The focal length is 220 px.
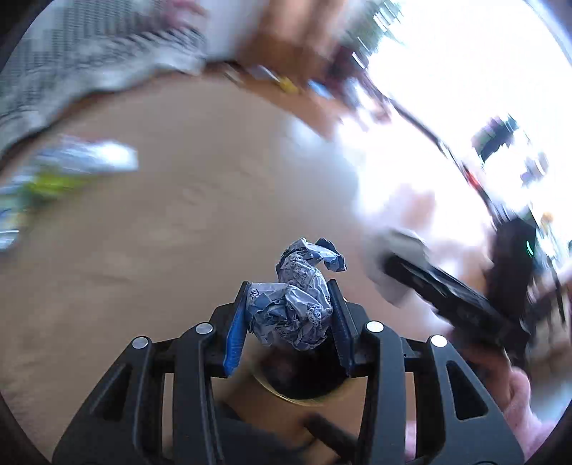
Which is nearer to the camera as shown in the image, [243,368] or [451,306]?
[451,306]

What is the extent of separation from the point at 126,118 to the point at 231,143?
0.212 m

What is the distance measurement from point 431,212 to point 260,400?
1.524 metres

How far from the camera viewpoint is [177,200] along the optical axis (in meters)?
0.228

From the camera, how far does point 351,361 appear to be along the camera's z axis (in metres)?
0.063

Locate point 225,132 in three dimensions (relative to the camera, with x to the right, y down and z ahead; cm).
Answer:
(-9.9, -16.1, 32.1)

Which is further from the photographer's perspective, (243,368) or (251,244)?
(251,244)

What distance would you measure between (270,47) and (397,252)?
212.9 centimetres

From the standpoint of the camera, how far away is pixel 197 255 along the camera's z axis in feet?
0.670

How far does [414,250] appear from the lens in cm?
17.2

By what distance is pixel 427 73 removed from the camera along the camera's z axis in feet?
5.707

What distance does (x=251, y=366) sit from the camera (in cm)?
16.6

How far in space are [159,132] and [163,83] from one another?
0.224m

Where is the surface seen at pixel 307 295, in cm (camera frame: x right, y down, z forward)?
(1.0, 3.0, 10.1)

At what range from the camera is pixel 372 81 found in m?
1.867

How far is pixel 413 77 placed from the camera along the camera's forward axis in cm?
185.9

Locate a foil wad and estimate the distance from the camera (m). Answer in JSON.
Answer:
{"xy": [293, 308], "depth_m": 0.095}

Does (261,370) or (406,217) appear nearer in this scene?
(261,370)
